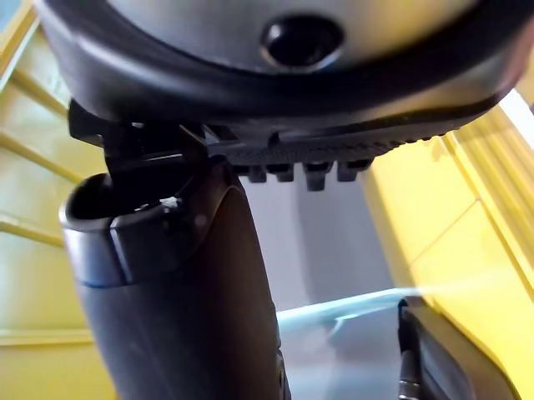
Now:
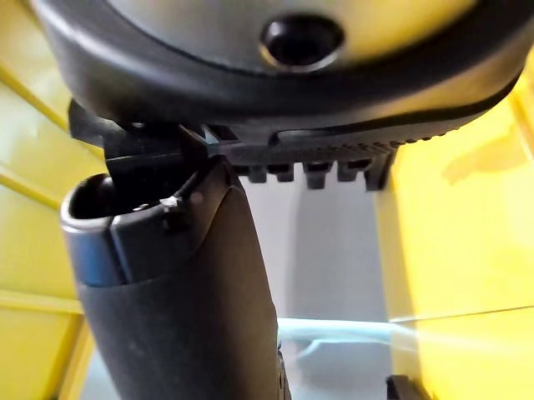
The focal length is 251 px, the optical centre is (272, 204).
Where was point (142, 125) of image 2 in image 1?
on the gripper
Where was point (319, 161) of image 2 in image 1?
on the gripper
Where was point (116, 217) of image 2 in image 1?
on the gripper
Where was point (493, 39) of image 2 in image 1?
on the gripper
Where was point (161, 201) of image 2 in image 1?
on the gripper
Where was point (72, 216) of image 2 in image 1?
on the gripper
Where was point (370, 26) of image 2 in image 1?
on the gripper
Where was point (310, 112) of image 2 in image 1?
on the gripper
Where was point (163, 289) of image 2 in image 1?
on the gripper
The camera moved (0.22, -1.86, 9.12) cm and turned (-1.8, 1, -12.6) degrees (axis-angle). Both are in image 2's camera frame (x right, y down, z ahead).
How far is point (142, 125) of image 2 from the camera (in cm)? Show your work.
In image 1: it moves with the camera, so can't triangulate
Estimated depth ≈ 6.6 cm
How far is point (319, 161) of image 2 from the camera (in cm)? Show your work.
In image 1: it moves with the camera, so can't triangulate
Estimated depth ≈ 9.1 cm
